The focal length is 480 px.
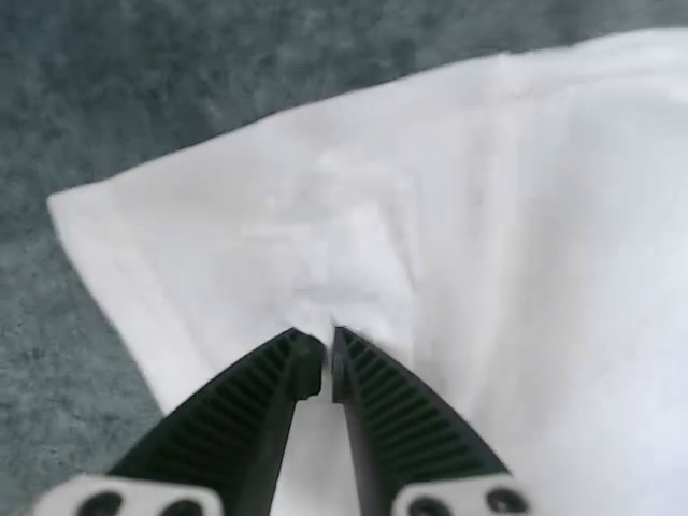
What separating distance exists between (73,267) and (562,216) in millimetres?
116

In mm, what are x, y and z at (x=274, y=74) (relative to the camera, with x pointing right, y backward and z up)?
(-16, -99, 38)

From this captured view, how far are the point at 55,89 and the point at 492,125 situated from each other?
0.09 m

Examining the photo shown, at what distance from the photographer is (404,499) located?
0.243ft

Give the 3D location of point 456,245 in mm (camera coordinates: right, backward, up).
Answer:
(25, -118, 3)

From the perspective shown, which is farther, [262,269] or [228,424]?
[262,269]

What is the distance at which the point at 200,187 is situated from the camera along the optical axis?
0.11 meters

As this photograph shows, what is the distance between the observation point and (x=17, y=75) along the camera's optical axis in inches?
3.72

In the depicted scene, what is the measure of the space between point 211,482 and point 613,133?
0.356 ft

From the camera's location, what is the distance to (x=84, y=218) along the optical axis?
0.355ft

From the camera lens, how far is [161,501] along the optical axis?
0.231 feet

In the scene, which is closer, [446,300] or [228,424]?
[228,424]

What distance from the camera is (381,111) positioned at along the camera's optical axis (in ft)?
0.34

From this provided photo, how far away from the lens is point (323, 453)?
0.13m

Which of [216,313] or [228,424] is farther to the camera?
[216,313]

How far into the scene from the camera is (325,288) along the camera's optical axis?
0.389 feet

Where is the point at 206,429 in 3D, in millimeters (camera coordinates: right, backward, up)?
(-27, -90, -31)

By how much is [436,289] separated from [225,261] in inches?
2.03

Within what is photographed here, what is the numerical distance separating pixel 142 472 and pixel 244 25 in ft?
0.27

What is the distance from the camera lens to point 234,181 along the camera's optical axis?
107 mm

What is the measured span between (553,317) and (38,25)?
0.13 meters
